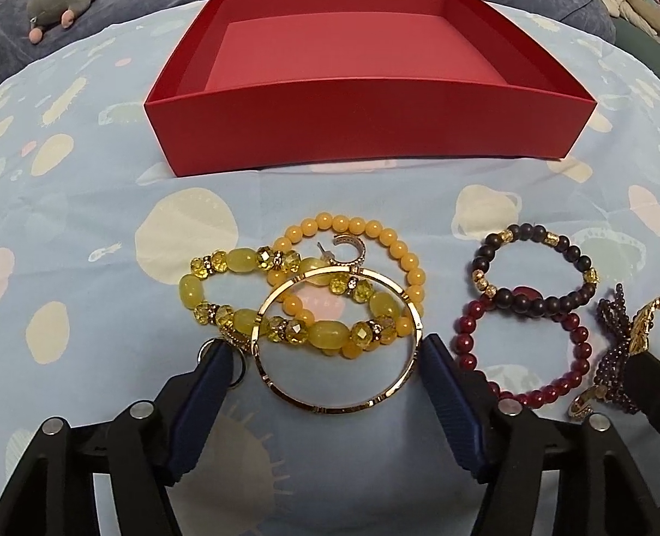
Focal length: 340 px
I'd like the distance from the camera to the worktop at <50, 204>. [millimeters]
About 159 millimeters.
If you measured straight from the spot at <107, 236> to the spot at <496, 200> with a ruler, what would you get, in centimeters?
About 20.2 centimeters.
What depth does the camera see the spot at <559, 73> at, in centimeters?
About 15.2 centimeters.
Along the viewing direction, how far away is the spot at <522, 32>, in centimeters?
About 17.3 centimeters.
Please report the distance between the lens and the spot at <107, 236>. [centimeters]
About 14.6 centimeters.
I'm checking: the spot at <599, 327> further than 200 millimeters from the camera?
No.
